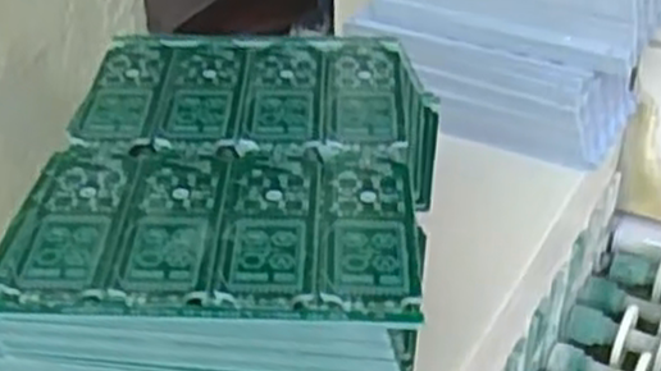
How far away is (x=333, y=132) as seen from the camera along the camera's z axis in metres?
0.345

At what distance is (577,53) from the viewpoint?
0.522 m

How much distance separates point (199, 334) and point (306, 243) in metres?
0.043

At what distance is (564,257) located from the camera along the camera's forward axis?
0.560 metres

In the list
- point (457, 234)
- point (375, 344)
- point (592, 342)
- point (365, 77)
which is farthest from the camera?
point (592, 342)

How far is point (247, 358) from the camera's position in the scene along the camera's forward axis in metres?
0.277

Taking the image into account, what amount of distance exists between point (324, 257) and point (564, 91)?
28.6 centimetres

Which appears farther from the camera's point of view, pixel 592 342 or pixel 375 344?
pixel 592 342

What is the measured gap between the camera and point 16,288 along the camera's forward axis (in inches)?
10.75

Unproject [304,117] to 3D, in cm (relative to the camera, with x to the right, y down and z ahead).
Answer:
(-1.0, -2.5, 35.5)

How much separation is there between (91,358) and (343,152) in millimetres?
108

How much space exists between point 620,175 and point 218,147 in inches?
14.84

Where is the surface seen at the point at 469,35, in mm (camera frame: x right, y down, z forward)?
(76, -83, 550)

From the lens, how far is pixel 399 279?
27.8 centimetres

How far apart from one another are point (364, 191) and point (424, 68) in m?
0.267

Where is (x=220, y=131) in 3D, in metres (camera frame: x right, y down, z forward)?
(-0.039, -0.019, 0.348)

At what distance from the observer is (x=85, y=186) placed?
31.5 cm

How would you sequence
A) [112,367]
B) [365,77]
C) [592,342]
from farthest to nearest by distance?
[592,342] > [365,77] > [112,367]

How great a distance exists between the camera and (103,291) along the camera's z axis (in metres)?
0.274

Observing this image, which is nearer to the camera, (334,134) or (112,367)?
(112,367)

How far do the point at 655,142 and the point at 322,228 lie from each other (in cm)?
38.7

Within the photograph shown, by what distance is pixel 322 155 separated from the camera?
33.2cm

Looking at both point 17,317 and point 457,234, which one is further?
point 457,234
